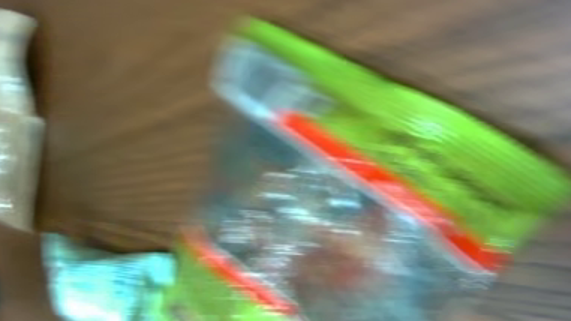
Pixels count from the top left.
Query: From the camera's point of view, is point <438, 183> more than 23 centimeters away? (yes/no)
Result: No
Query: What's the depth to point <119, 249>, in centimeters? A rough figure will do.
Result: Roughly 34 centimeters.
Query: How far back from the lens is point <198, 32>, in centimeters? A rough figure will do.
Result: Roughly 26 centimeters from the viewpoint.
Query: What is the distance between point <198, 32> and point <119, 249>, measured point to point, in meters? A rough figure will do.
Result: It's about 0.18 meters.
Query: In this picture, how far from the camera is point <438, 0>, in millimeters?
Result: 176 millimeters, roughly.
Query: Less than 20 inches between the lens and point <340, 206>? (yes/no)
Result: Yes
